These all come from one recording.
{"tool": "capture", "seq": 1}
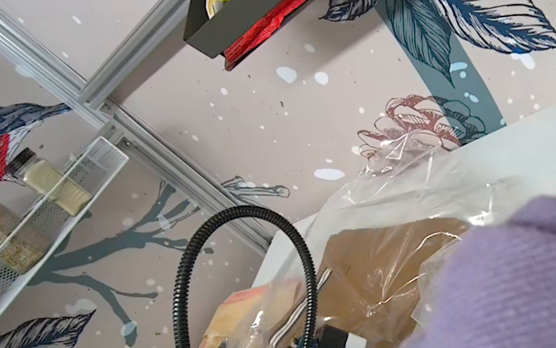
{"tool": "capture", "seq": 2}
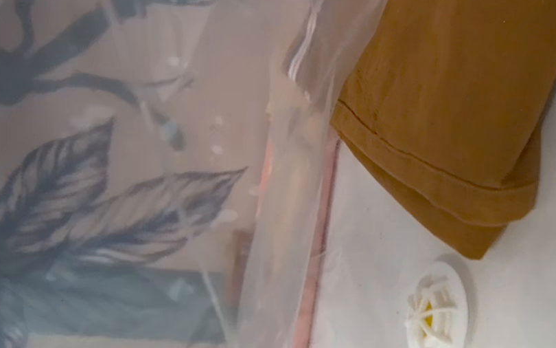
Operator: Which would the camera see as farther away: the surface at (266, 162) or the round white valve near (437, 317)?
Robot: the surface at (266, 162)
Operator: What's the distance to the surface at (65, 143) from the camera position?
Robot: about 26.0 inches
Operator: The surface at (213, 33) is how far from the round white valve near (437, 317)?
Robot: about 22.8 inches
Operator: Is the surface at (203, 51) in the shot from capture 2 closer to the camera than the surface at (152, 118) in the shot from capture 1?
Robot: yep
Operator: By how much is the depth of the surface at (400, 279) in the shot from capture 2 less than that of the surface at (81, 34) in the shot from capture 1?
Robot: 26.4 inches
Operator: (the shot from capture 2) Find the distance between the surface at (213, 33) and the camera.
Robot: about 28.5 inches
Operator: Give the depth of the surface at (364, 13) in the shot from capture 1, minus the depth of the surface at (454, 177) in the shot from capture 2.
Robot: 20.5 inches
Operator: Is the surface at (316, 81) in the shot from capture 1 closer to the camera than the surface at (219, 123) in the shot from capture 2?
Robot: nope
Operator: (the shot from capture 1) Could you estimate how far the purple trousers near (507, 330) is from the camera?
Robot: about 2.3 inches
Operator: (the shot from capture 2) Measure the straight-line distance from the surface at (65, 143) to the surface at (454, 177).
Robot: about 22.2 inches
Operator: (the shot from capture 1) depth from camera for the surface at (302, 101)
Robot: about 34.0 inches
